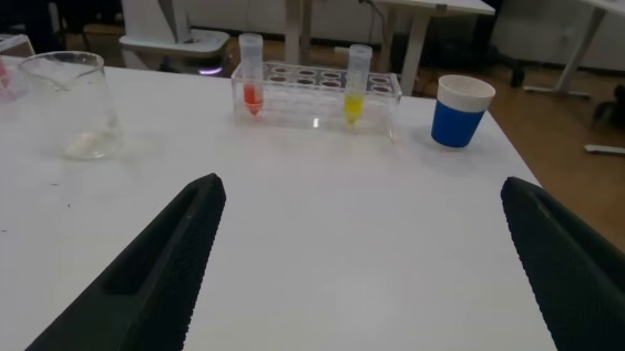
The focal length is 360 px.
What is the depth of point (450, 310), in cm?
32.4
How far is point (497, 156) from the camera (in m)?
0.544
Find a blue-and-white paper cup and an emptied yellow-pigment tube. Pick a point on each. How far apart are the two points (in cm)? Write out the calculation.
Blue-and-white paper cup: at (463, 112), depth ≈ 49.8 cm
Emptied yellow-pigment tube: at (359, 51), depth ≈ 48.8 cm
Offset in the image plane ≈ 16.6 cm
Depth offset = 49.8 - 48.8 = 1.0 cm
Distance = √(offset in the image plane² + depth offset²) = √(16.6² + 1.0²) = 16.6 cm
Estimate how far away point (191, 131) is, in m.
0.519
